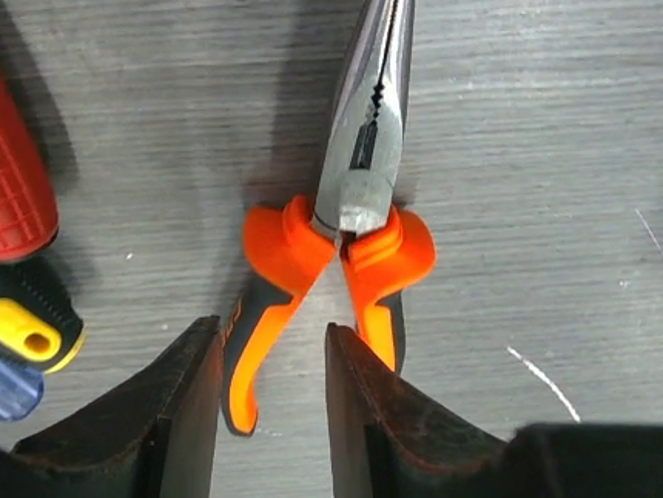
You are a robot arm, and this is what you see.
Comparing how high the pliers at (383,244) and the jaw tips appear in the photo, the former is higher.
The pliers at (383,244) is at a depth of 0.143 m.
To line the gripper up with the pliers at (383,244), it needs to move 0.027 m right.
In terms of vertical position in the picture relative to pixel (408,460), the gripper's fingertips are further up.
